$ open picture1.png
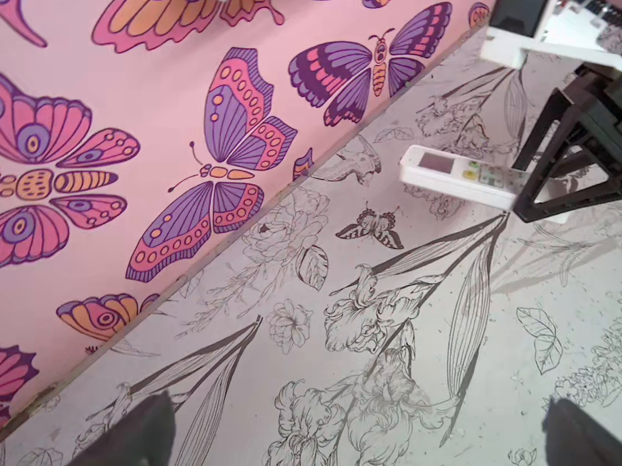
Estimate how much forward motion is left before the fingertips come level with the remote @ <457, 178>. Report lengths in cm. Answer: 21 centimetres
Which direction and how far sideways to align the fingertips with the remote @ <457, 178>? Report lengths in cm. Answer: 8 centimetres to the right
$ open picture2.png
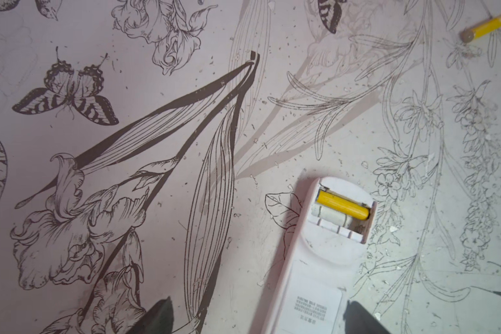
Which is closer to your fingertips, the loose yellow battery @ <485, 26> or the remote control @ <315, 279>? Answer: the remote control
